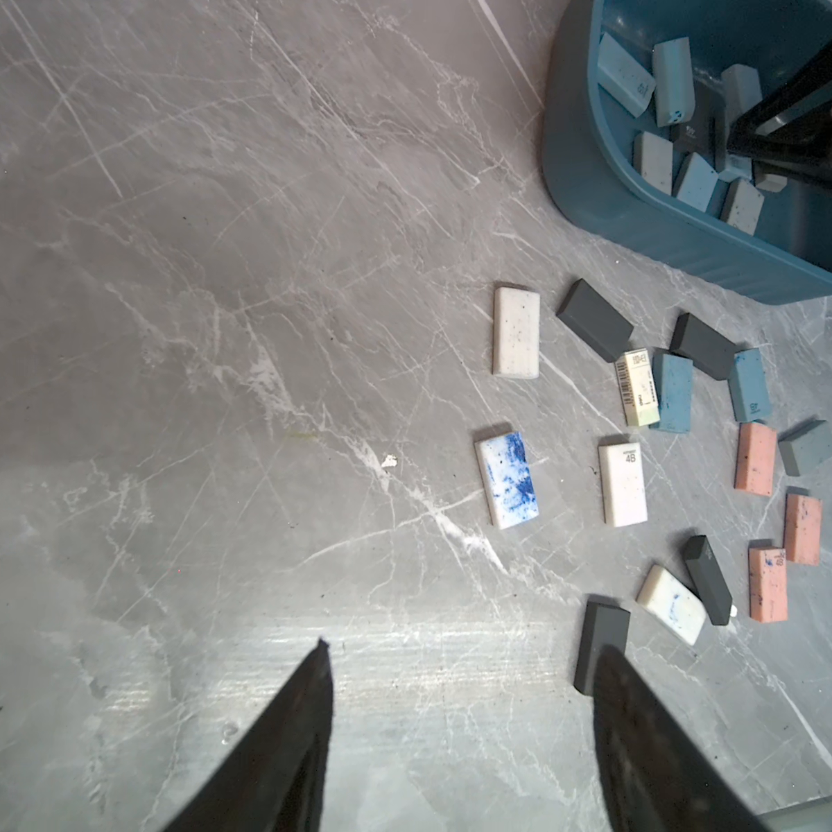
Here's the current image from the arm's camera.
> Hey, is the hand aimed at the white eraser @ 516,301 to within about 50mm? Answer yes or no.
Yes
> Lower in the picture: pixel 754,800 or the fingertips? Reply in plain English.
Pixel 754,800 is lower in the picture.
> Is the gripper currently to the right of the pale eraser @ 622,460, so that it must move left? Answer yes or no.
No
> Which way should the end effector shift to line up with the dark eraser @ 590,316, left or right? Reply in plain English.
For the dark eraser @ 590,316, it's right.
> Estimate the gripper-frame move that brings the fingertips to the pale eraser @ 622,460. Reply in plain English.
It's 91mm right, 60mm down and 167mm forward in the gripper's frame.
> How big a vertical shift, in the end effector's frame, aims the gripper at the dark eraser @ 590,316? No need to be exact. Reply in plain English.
Nudge it 11mm up.
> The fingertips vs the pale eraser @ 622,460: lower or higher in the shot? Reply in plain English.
The fingertips are lower in the shot.
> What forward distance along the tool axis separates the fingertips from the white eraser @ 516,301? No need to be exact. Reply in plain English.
About 188mm along the axis.
